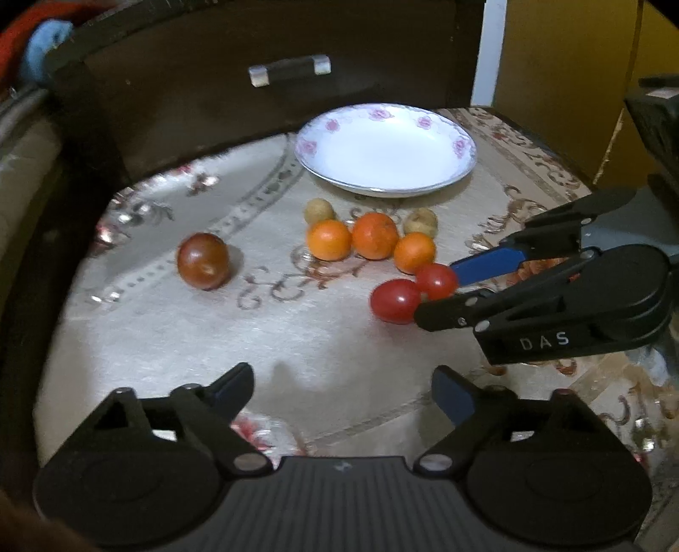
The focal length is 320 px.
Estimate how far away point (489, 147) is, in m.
0.336
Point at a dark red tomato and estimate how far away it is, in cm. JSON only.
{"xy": [394, 299], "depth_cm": 19.6}
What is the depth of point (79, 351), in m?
0.184
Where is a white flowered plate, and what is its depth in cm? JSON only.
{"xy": [380, 150], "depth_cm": 31.9}
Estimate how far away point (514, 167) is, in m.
0.311
